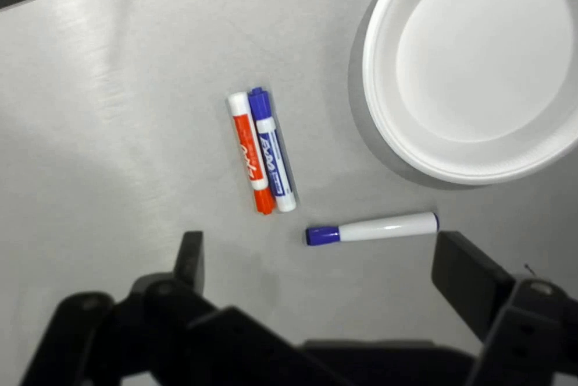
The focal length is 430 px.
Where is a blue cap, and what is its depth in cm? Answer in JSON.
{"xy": [323, 236], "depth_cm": 42.3}
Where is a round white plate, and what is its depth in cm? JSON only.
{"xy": [485, 62], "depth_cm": 38.0}
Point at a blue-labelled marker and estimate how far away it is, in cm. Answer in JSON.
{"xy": [275, 160], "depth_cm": 39.6}
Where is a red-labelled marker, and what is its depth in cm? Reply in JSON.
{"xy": [248, 146], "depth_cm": 39.3}
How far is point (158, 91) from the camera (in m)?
0.395
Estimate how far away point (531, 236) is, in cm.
44.1
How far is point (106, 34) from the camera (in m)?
0.378
